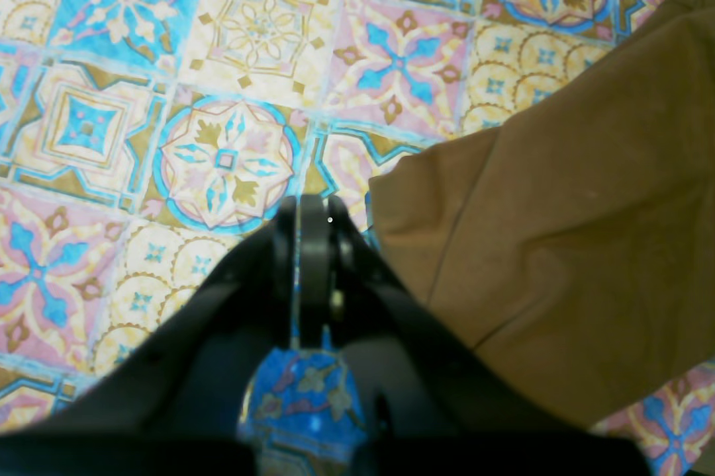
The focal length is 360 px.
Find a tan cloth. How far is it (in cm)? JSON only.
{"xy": [550, 219], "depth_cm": 17.1}
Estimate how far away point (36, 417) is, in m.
0.188
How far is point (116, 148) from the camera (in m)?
0.218
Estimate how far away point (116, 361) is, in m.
0.193
